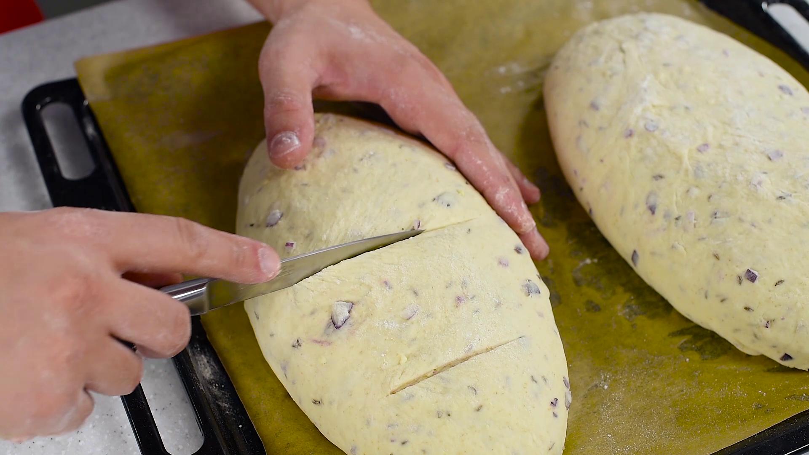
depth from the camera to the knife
50.8 cm
